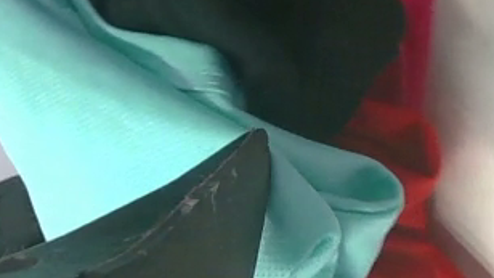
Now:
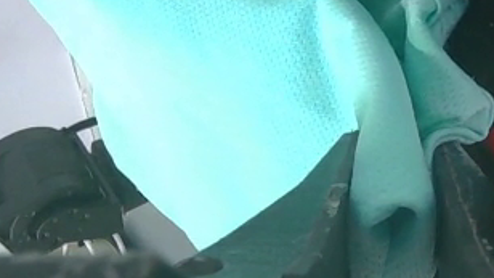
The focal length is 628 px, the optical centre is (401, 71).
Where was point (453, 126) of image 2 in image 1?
moved
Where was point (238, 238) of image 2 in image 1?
on the gripper
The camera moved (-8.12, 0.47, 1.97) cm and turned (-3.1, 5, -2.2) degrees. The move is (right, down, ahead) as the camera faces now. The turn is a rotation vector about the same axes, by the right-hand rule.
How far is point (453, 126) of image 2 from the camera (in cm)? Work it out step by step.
Match in image 1: it moved, so can't triangulate
Estimated depth ~ 12.5 cm
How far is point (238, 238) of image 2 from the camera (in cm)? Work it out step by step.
Match in image 1: it moves with the camera, so can't triangulate
Estimated depth ~ 8.5 cm
